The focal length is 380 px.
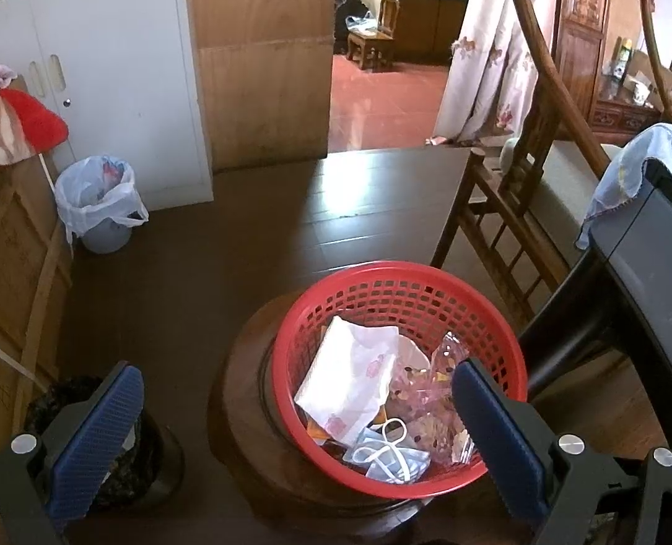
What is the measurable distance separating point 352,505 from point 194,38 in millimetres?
1287

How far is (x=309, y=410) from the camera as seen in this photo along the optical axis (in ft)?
0.976

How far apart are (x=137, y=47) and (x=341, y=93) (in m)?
1.739

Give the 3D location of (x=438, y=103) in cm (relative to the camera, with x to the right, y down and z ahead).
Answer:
(72.1, -113.4, 235.5)

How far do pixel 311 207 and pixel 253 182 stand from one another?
0.855 feet

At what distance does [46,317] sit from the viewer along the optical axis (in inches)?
29.83

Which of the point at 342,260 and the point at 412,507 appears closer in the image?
the point at 412,507

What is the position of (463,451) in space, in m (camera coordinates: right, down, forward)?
(0.108, 0.147, 0.279)

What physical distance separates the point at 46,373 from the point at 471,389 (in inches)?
38.20

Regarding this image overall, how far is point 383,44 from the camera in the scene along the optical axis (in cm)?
272.5

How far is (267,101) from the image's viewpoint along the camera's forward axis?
1386 millimetres

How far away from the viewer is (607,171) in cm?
25.7

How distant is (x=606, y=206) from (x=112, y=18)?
106.2 centimetres

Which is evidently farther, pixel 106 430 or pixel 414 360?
pixel 414 360

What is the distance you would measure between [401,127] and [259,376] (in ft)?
6.158

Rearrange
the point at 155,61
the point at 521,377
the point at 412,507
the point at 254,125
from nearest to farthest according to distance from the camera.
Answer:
the point at 521,377 < the point at 412,507 < the point at 155,61 < the point at 254,125

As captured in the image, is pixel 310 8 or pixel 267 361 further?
pixel 310 8

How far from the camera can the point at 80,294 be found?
0.932 metres

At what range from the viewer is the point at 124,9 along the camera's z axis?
2.215 ft

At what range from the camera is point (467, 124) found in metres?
1.818

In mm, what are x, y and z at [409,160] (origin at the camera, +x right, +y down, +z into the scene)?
(328, -485, 1600)

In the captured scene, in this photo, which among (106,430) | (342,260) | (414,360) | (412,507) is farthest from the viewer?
(342,260)

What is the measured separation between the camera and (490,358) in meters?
0.328
